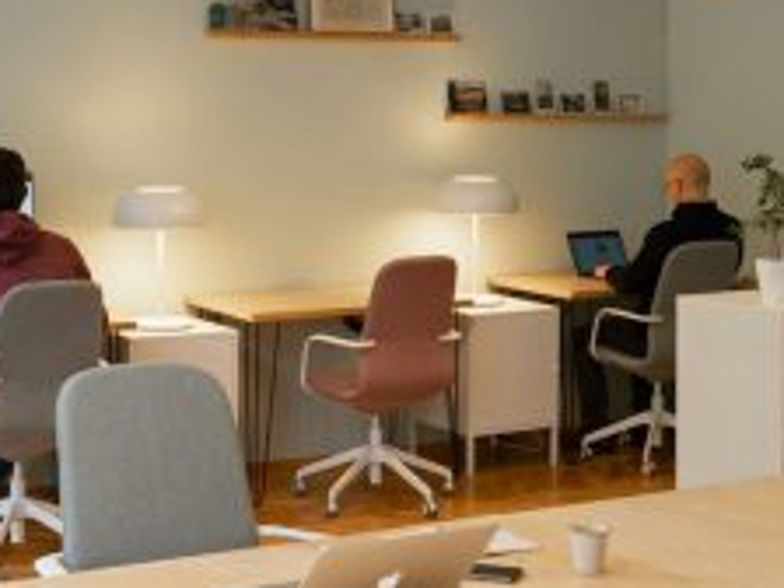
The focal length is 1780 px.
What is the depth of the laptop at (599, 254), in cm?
750.0
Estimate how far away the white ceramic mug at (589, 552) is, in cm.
269.3
